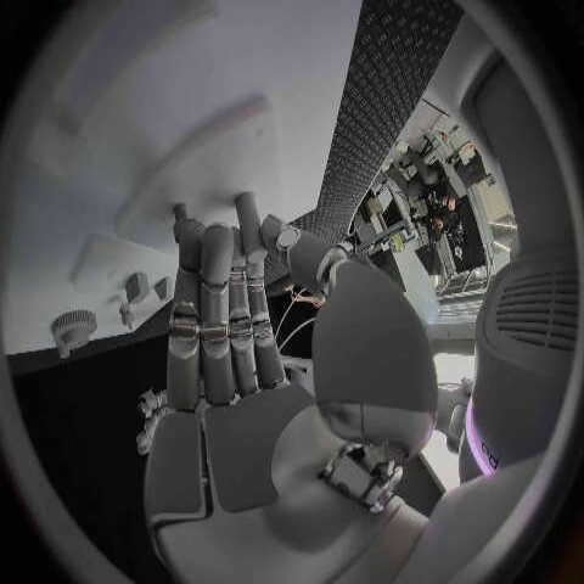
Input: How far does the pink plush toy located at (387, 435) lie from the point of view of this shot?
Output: I'd need a view that shows the pink plush toy, and this one doesn't.
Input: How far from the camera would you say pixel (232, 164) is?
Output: 88 mm
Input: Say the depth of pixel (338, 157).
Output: 145 mm
